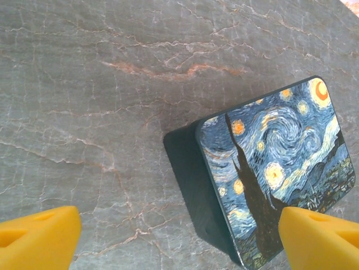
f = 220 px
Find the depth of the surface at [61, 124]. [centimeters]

19.4 cm

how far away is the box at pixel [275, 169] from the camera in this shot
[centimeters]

19.1 cm

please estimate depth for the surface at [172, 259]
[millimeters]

222 mm

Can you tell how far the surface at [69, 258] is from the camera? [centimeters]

8.7 cm

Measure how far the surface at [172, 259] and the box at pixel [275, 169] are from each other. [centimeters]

13.6 cm

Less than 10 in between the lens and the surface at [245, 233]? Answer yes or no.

yes

